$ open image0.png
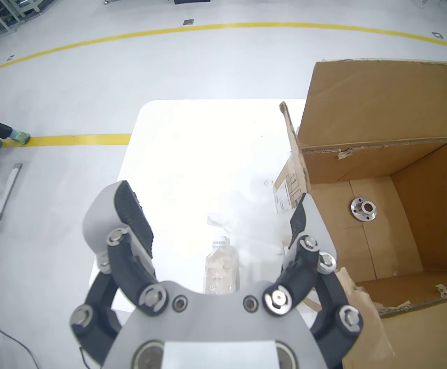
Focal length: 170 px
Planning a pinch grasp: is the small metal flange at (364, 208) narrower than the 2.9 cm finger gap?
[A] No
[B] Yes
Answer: A
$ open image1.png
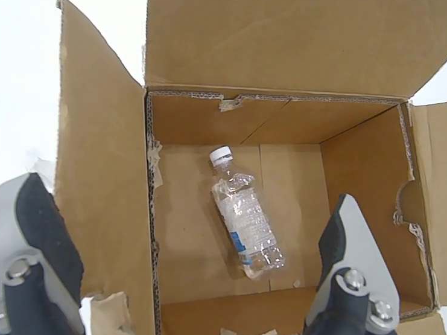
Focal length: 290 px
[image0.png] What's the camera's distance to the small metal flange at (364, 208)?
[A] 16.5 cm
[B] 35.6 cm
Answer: B
